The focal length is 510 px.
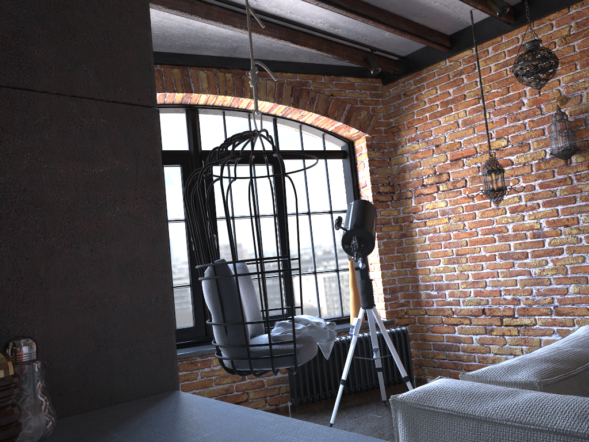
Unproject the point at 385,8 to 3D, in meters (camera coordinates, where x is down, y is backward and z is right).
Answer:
(-1.47, -3.48, 0.62)

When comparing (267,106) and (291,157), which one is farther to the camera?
(291,157)

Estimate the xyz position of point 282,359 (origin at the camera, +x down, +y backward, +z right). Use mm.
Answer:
(588, -2213, -54)

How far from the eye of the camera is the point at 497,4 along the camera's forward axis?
3247 mm

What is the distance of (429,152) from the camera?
422 cm

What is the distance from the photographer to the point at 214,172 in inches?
1655

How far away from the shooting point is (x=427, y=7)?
3535 millimetres

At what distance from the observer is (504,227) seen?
148 inches

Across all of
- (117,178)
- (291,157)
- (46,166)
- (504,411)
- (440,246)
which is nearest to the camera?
(46,166)

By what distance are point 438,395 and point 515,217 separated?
2.68 m

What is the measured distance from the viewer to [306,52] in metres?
4.06

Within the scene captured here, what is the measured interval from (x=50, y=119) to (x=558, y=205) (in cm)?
344

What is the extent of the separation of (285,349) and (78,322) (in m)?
1.53

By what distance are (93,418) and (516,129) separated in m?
3.62

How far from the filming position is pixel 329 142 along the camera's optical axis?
4829 mm

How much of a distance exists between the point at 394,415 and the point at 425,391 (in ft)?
0.36

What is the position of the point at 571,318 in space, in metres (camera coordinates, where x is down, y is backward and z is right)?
(0.63, -3.42, 1.86)

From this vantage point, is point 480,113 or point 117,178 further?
point 480,113

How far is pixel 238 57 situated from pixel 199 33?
1.69 ft

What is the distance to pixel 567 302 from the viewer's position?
3.43 meters

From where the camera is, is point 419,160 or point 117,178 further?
point 419,160

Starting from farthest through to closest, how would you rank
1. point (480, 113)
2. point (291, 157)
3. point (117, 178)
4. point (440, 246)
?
1. point (291, 157)
2. point (440, 246)
3. point (480, 113)
4. point (117, 178)

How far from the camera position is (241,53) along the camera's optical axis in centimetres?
396
